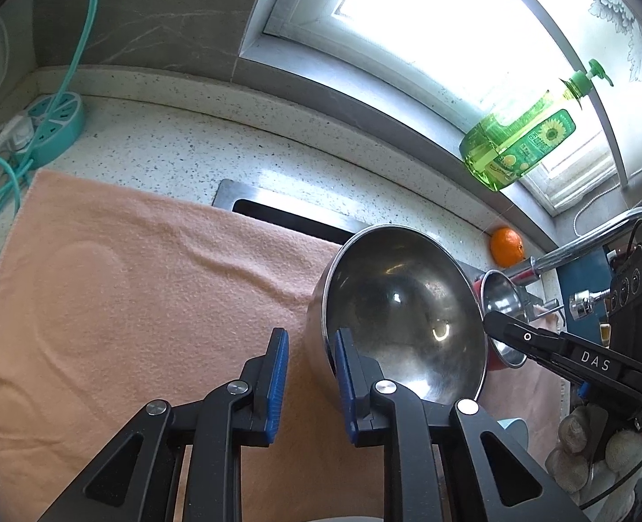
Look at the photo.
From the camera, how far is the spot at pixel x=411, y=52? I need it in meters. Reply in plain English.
The distance between the lens and the spot at pixel x=411, y=52 is 0.300m.

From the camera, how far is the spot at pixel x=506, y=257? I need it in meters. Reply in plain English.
The distance between the lens and the spot at pixel x=506, y=257 is 0.400m.

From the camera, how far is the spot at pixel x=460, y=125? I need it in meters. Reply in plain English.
The distance between the lens and the spot at pixel x=460, y=125 is 0.385m.

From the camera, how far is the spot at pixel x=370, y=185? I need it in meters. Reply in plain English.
The distance between the lens and the spot at pixel x=370, y=185 is 0.347m.

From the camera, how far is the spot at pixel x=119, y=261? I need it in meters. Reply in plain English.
The distance between the lens and the spot at pixel x=119, y=261 is 0.153m.

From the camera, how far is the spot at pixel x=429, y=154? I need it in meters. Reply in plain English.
The distance between the lens and the spot at pixel x=429, y=154 is 0.333m.

